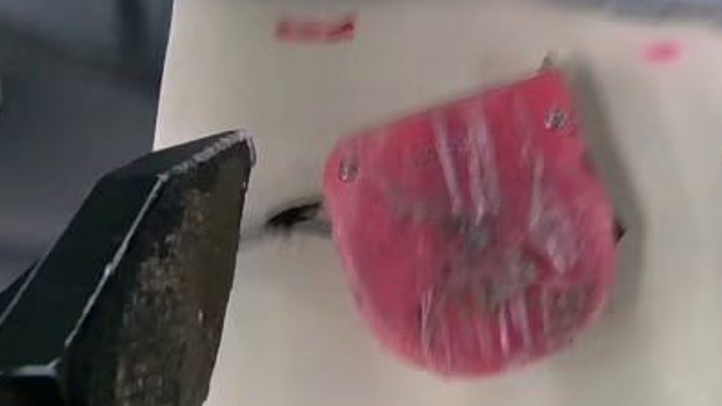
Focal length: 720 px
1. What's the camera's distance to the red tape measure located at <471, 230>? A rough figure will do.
~0.15 meters
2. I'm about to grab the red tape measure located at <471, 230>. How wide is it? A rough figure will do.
~0.06 meters
